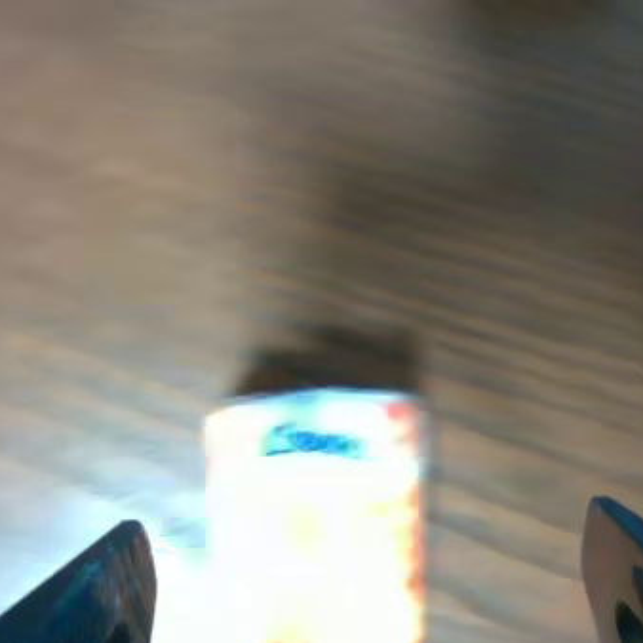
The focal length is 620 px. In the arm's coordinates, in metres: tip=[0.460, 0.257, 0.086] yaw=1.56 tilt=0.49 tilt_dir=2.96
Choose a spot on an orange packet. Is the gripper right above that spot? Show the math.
Orange packet: pixel (312, 449)
Going straight down, the gripper lands at: (331, 493)
Gap right in the picture ~ -0.004 m
Gap up in the picture ~ 0.011 m
Picture right, in the arm's axes = (cos(yaw), sin(yaw)) = (cos(1.56), sin(1.56)) = (0.011, 1.000)
Picture up, in the arm's axes = (-sin(yaw), cos(yaw)) = (-1.000, 0.011)
Move = gap right * picture right + gap up * picture up = -0.004 * (0.011, 1.000) + 0.011 * (-1.000, 0.011) = (-0.011, -0.004) m
Target = tip + move = (0.460, 0.257) + (-0.011, -0.004) = (0.449, 0.253) m
Length of the move = sqrt((-0.011)**2 + (-0.004)**2) = 0.012 m
Lined up (within 0.02 m)? 0.012 < 0.02, so yes
